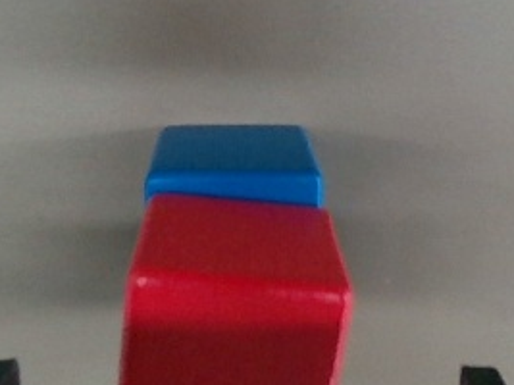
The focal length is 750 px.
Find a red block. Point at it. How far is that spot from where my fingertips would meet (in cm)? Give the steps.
Where the fingertips would meet: pixel (246, 382), depth ≈ 16.4 cm
Red block: pixel (235, 328), depth ≈ 16.4 cm
Ahead = object depth - fingertip depth = 16.4 - 16.4 = 0.0 cm
Right of the fingertips ≈ -0.2 cm
Down from the fingertips ≈ -1.2 cm
Total distance = √(ahead² + right² + down²) = √(0.0² + (-0.2)² + (-1.2)²) = 1.2 cm
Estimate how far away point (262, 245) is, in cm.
18.1
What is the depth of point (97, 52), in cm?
24.1
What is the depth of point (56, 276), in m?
0.259
